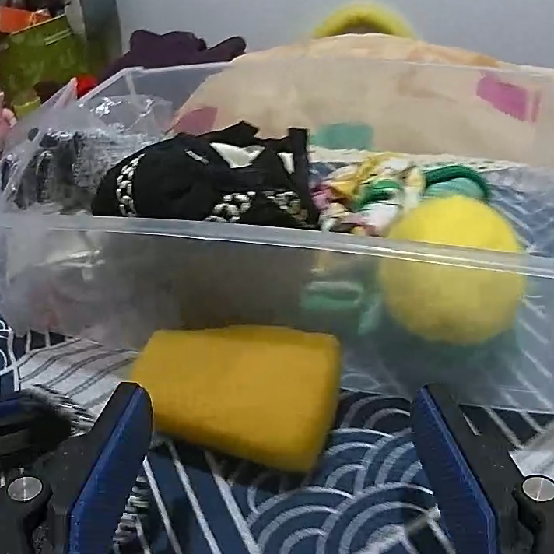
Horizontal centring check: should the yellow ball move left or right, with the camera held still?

left

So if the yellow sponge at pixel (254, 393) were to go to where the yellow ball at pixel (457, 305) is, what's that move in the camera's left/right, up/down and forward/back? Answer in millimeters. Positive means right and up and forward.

57, 27, -14

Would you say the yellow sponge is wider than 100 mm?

no

